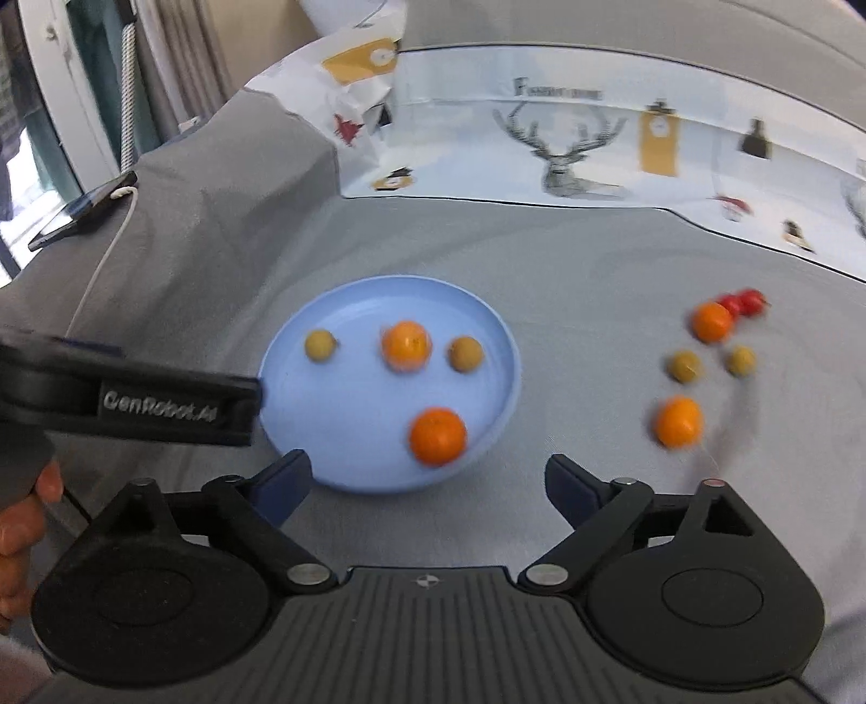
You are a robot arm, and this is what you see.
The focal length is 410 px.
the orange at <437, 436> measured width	4 centimetres
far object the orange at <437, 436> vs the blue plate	The blue plate
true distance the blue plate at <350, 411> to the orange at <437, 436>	8 centimetres
